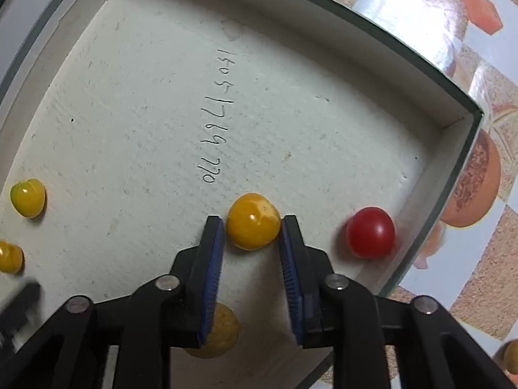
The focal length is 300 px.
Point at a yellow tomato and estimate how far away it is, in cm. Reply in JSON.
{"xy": [252, 225], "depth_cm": 10.6}
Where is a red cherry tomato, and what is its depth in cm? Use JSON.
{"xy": [372, 227], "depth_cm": 11.0}
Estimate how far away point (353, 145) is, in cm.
12.9
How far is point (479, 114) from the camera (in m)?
0.09
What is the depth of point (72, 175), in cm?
14.5
